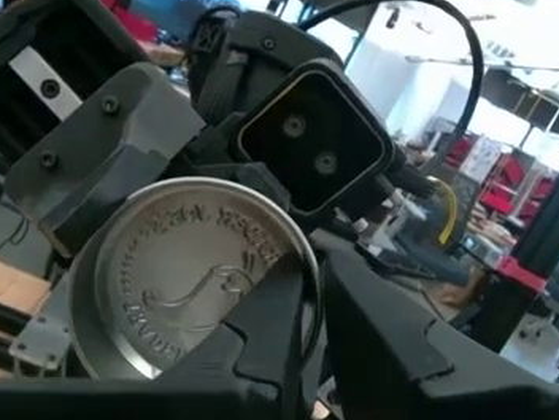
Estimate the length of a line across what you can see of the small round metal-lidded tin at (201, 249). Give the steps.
Real size ≈ 4.9 cm
Edge pixels: (71, 328), (276, 205)
Size in the image = √((276 − 71)² + (328 − 205)²) = 239 px
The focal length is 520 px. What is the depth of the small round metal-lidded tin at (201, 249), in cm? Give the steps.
Distance from the camera = focal length × real size / size in the image = 520 × 4.9 / 239 = 10.7 cm
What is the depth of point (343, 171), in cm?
19.4
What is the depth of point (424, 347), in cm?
6.5
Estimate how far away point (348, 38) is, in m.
4.648
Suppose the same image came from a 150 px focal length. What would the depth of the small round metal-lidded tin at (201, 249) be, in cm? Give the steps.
Distance from the camera = focal length × real size / size in the image = 150 × 4.9 / 239 = 3.1 cm
